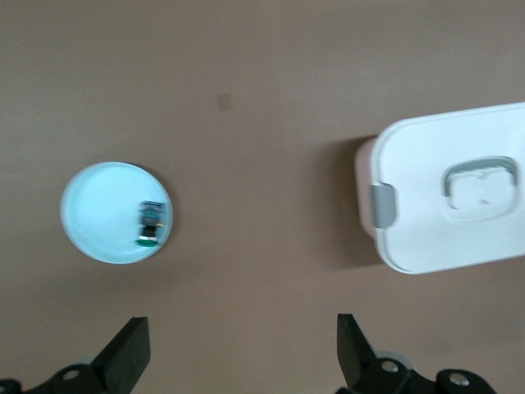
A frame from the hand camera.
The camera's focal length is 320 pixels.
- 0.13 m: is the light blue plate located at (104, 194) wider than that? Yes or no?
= yes
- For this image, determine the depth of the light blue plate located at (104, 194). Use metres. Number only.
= 0.571
